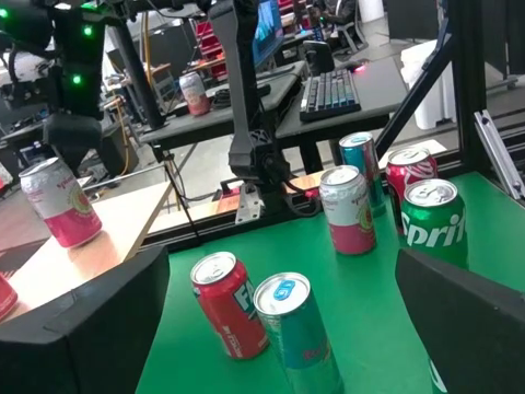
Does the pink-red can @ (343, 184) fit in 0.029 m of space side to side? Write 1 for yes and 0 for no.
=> 0
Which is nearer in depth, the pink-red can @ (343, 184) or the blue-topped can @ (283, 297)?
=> The closer one is the blue-topped can.
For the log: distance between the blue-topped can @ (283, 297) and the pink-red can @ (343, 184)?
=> Estimated: 0.227 m.
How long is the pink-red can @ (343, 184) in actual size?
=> I'd guess 0.129 m.
